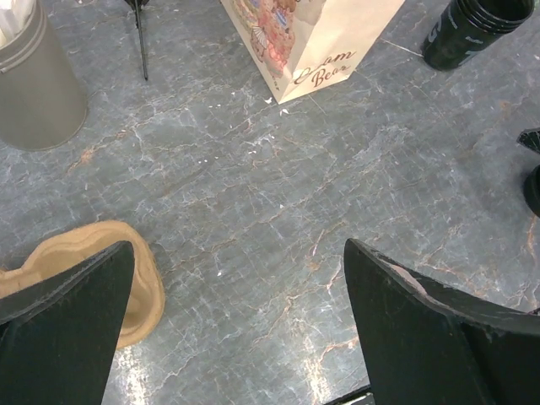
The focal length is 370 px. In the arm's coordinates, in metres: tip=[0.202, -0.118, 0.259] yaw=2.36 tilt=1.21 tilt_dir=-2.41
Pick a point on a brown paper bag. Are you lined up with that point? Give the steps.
Brown paper bag: pixel (309, 38)
Going straight down, the gripper lands at: (205, 297)
Offset right in the image ≈ 0.091 m
Offset up in the image ≈ 0.241 m
Image right, in the arm's axes = (cos(yaw), sin(yaw)) = (cos(2.36), sin(2.36)) = (-0.710, 0.704)
Image up, in the arm's axes = (-sin(yaw), cos(yaw)) = (-0.704, -0.710)
Move = offset right * image right + offset up * image up = 0.091 * (-0.710, 0.704) + 0.241 * (-0.704, -0.710) = (-0.234, -0.107) m
Target = tip + move = (0.202, -0.118) + (-0.234, -0.107) = (-0.032, -0.225) m
Distance to move = sqrt((-0.234)^2 + (-0.107)^2) = 0.257 m
Lined up (within 0.02 m)? 0.257 >= 0.02, so no
